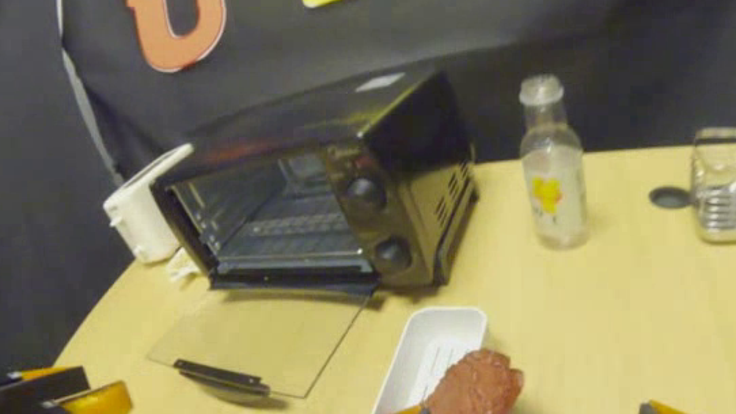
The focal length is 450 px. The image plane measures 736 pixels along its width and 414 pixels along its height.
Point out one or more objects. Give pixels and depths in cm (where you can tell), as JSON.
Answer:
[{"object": "white rectangular dish", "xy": [428, 365], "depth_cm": 33.4}, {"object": "clear glass bottle", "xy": [554, 170]}]

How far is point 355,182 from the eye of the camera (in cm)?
36.0

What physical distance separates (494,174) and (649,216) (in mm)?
258

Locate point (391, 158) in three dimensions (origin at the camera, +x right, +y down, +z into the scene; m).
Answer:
(0.019, -0.046, 0.364)

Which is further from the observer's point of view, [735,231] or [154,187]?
[154,187]

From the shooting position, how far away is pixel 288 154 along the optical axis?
383mm

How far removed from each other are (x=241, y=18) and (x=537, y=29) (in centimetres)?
58.2

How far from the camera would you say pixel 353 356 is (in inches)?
15.17

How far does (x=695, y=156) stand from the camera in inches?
14.15

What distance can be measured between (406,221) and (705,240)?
0.985 ft

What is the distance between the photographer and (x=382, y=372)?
356mm

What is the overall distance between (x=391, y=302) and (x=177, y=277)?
430mm

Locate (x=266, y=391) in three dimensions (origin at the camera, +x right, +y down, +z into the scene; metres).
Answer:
(-0.096, 0.165, 0.328)

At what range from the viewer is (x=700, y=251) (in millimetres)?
326

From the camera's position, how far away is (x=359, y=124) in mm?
356

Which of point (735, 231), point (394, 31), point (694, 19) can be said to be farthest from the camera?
point (394, 31)

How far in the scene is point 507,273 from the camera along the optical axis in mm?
420

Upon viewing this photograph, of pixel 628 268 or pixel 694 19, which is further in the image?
pixel 694 19
